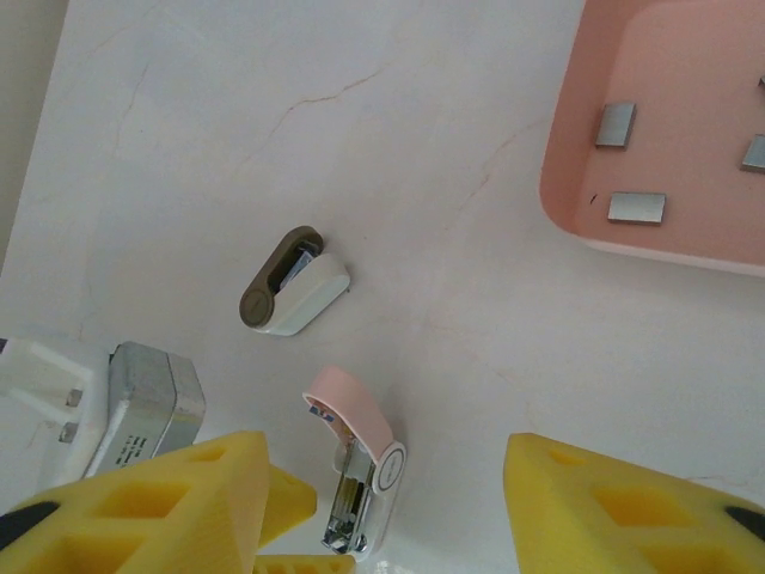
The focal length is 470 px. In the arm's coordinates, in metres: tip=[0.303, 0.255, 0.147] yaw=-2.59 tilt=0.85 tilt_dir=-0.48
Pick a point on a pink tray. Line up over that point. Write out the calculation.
Pink tray: at (574, 203)
Going straight down, the gripper lands at: (538, 424)
Offset right in the picture ≈ 0.024 m
Offset up in the picture ≈ 0.096 m
Picture right, in the arm's axes = (cos(yaw), sin(yaw)) = (cos(-2.59), sin(-2.59)) = (-0.852, -0.524)
Picture up, in the arm's axes = (-sin(yaw), cos(yaw)) = (0.524, -0.852)
Move = offset right * picture right + offset up * picture up = 0.024 * (-0.852, -0.524) + 0.096 * (0.524, -0.852) = (0.030, -0.094) m
Goal = tip + move = (0.303, 0.255) + (0.030, -0.094) = (0.333, 0.161) m
Distance to move = sqrt(0.030^2 + (-0.094)^2) = 0.099 m
Lined up before the move (within 0.02 m)? 0.099 >= 0.02, so no
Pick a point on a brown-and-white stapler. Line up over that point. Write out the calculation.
Brown-and-white stapler: at (293, 286)
Going straight down, the gripper lands at: (538, 424)
Offset right in the picture ≈ -0.122 m
Offset up in the picture ≈ 0.070 m
Picture right, in the arm's axes = (cos(yaw), sin(yaw)) = (cos(-2.59), sin(-2.59)) = (-0.852, -0.524)
Picture up, in the arm's axes = (-sin(yaw), cos(yaw)) = (0.524, -0.852)
Move = offset right * picture right + offset up * picture up = -0.122 * (-0.852, -0.524) + 0.070 * (0.524, -0.852) = (0.141, 0.004) m
Goal = tip + move = (0.303, 0.255) + (0.141, 0.004) = (0.444, 0.259) m
Distance to move = sqrt(0.141^2 + 0.004^2) = 0.141 m
Lined up before the move (within 0.02 m)? 0.141 >= 0.02, so no
